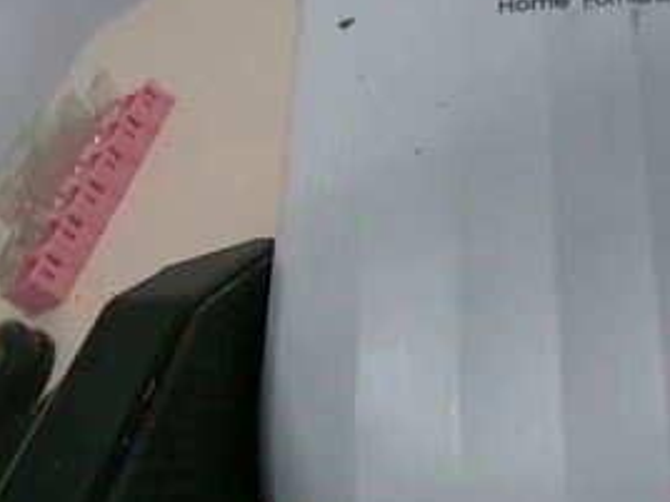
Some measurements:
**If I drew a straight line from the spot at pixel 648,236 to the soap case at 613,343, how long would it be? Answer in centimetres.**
0.9 centimetres

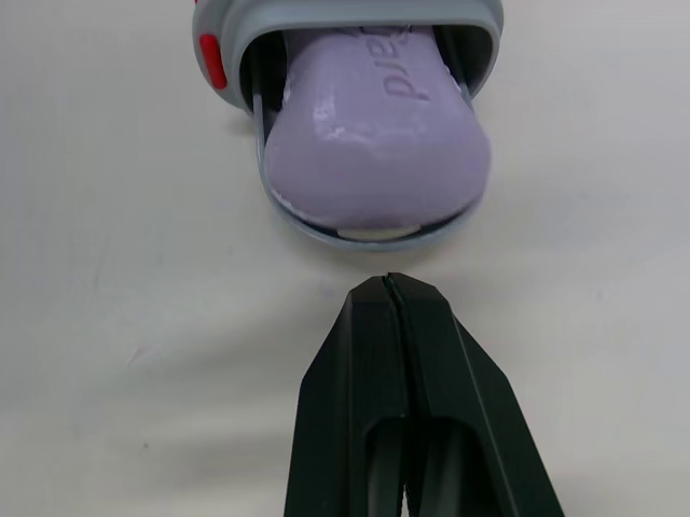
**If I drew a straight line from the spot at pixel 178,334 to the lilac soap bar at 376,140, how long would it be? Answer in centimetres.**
7.1 centimetres

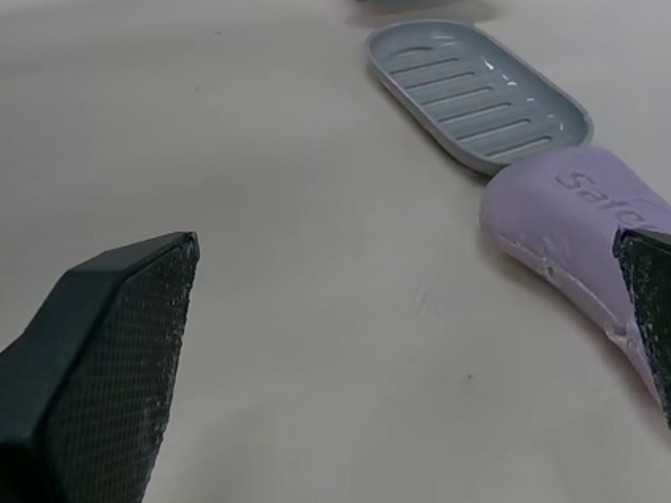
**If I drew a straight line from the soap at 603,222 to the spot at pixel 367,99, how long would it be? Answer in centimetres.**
10.9 centimetres

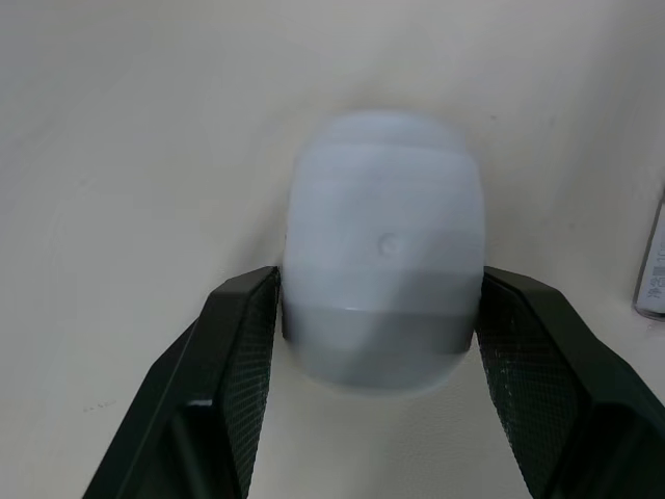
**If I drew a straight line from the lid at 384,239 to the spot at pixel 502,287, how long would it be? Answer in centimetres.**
2.5 centimetres

